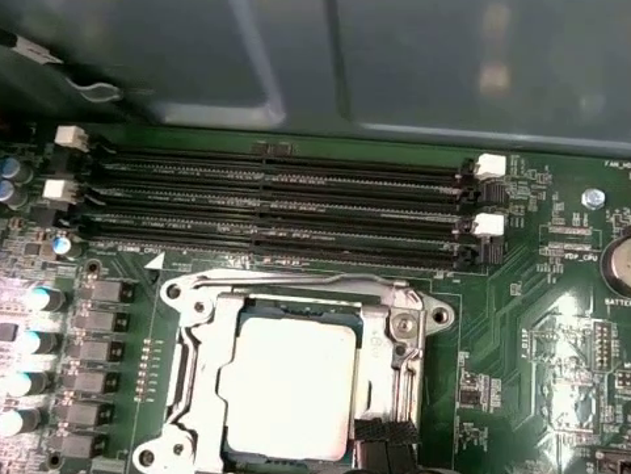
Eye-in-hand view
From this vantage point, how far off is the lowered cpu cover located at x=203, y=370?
17.5cm
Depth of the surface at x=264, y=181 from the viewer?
19.2cm
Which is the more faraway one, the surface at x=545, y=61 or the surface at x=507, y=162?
the surface at x=507, y=162
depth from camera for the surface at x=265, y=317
17.8cm
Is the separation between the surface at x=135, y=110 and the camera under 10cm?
no
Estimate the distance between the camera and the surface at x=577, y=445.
16.2cm
